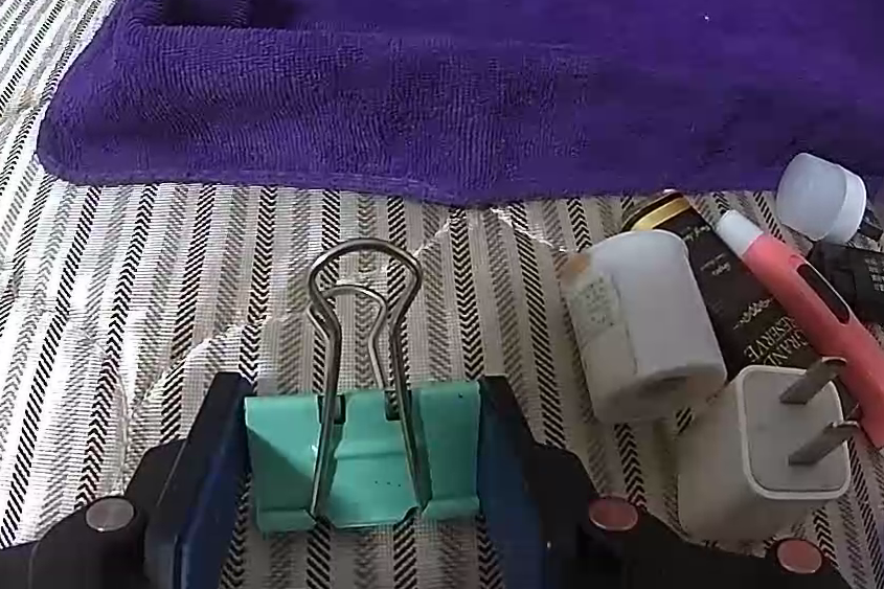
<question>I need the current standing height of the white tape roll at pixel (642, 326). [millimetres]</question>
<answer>26 mm</answer>
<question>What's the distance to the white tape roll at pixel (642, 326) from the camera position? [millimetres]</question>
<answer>111 mm</answer>
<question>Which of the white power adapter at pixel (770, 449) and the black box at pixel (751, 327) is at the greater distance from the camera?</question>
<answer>The black box</answer>
